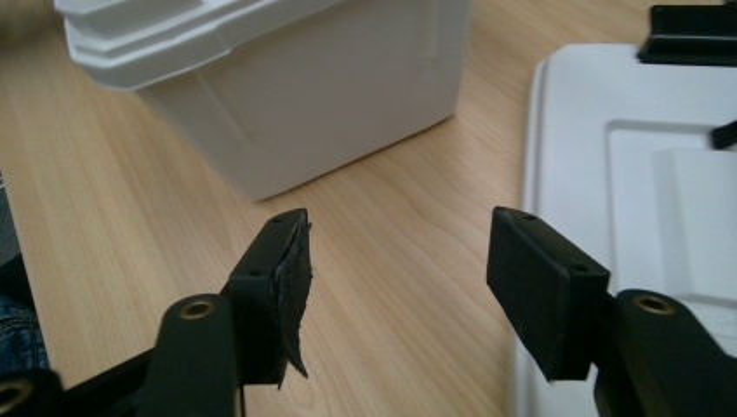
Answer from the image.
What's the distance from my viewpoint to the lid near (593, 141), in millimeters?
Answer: About 205 mm.
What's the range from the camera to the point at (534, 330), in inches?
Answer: About 3.1 in.
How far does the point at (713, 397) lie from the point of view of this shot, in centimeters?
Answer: About 4.8 cm.
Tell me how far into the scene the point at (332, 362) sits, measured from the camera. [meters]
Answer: About 0.198 m.
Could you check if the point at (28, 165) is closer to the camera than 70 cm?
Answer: Yes.
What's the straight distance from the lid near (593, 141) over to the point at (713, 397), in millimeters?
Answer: About 186 mm.
